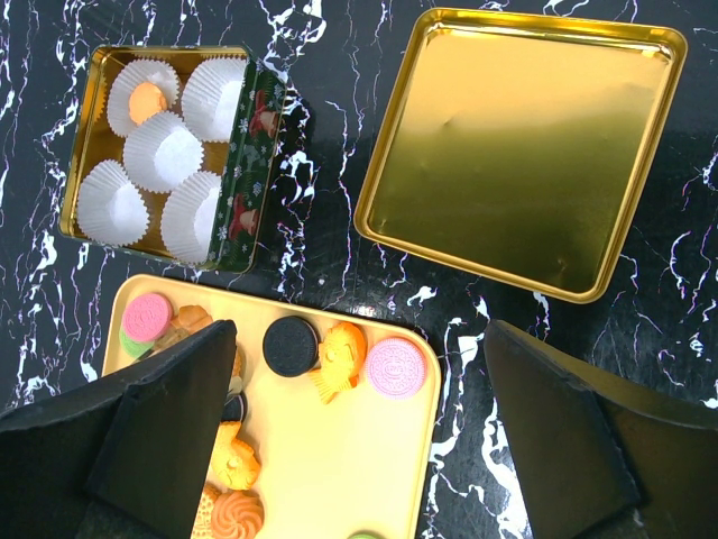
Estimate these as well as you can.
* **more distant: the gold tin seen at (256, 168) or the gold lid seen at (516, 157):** the gold tin
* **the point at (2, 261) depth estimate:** 485 millimeters
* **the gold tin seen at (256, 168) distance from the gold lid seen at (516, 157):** 196 millimeters
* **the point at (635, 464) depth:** 67 millimeters
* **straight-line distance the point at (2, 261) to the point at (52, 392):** 164 millimeters
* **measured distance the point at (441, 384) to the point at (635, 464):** 246 millimeters
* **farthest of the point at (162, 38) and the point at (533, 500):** the point at (162, 38)
